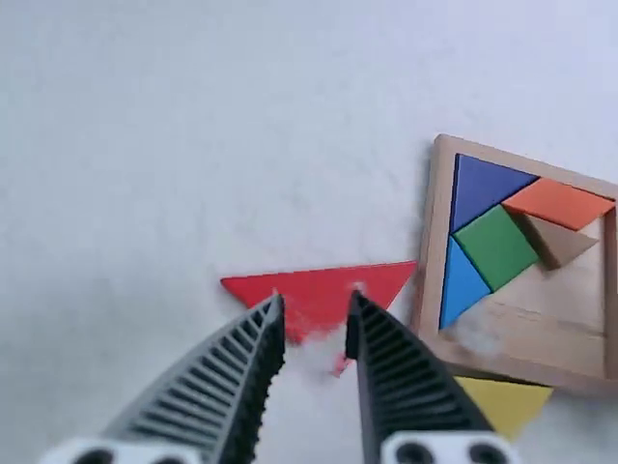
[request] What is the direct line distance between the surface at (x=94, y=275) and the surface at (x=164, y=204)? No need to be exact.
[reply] 2 in
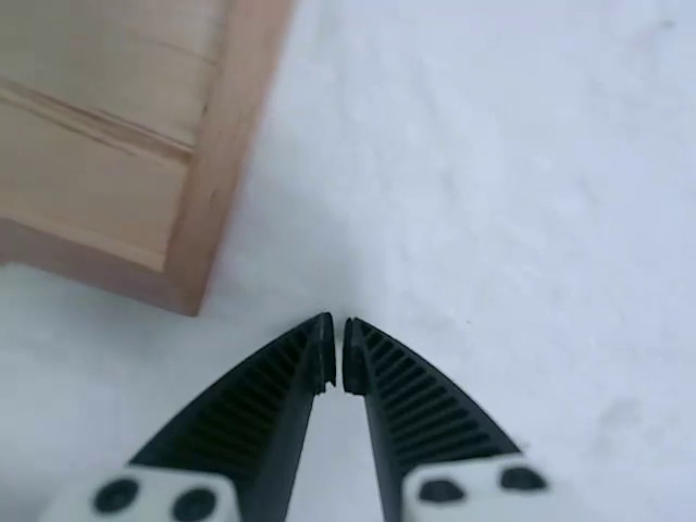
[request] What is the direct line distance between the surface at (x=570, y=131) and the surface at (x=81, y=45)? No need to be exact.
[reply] 4 in
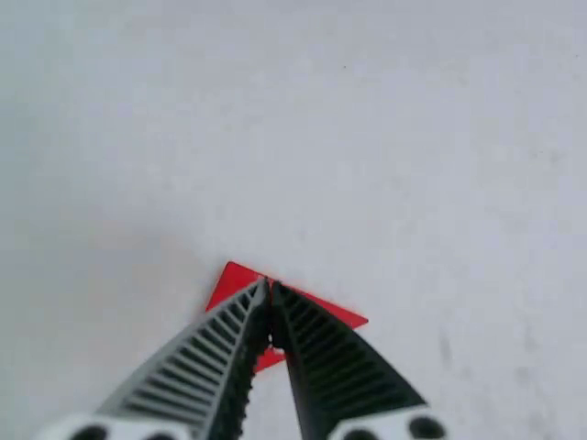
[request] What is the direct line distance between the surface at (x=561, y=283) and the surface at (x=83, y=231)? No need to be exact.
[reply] 9 in
